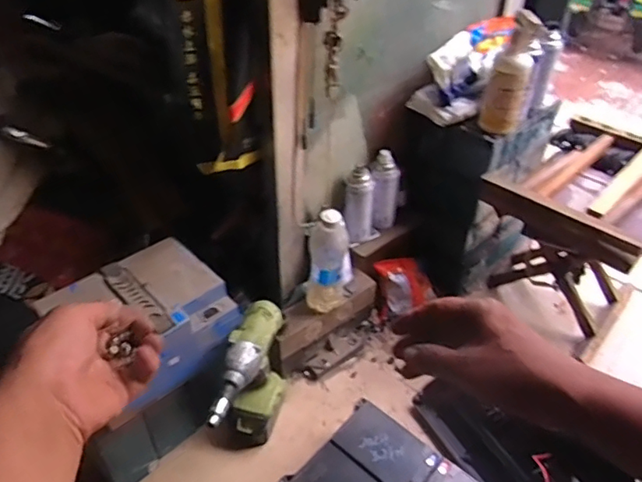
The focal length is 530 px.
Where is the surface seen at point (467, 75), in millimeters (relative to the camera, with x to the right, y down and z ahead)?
(299, -338, 1072)

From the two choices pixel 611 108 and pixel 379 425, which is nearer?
pixel 379 425

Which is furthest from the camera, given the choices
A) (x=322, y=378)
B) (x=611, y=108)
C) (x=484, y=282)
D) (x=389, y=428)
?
(x=611, y=108)

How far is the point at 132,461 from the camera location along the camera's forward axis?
0.831 m

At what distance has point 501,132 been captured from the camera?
100.6 cm

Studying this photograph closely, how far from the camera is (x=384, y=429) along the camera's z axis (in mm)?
840

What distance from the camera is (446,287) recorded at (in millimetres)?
1200

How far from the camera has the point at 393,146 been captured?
1.080 meters

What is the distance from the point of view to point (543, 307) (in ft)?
4.039

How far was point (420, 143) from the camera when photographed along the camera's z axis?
1.068 m

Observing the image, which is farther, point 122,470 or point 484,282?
point 484,282

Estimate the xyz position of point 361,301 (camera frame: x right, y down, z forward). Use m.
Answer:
(0.083, 0.121, 1.062)

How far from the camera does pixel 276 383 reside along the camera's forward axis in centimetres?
93.8

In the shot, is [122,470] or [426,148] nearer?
[122,470]

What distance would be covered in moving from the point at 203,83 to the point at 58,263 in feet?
1.443

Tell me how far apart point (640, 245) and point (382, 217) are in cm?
46.9

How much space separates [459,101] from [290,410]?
678 millimetres

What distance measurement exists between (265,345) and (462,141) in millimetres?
562

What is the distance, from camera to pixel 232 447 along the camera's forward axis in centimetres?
89.3

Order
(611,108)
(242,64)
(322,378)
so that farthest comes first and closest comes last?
(611,108) → (322,378) → (242,64)

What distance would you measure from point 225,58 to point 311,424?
2.070 ft

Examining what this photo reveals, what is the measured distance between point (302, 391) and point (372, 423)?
7.82 inches

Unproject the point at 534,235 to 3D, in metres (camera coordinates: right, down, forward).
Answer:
(0.411, -0.010, 1.003)
